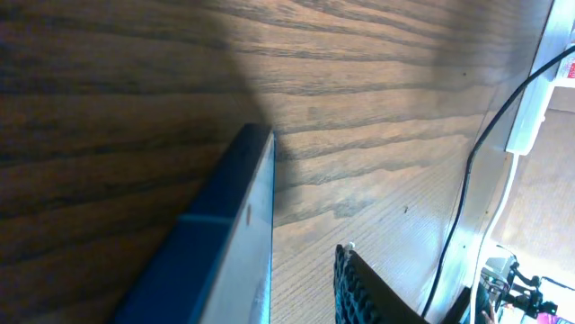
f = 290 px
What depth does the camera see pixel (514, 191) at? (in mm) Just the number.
787
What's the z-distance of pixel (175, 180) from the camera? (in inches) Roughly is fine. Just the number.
3
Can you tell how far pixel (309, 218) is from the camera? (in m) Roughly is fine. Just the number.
0.12
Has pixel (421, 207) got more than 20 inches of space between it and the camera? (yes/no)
No
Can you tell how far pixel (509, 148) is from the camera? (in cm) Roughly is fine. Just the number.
42
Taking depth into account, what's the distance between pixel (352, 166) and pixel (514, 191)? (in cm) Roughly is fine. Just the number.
88
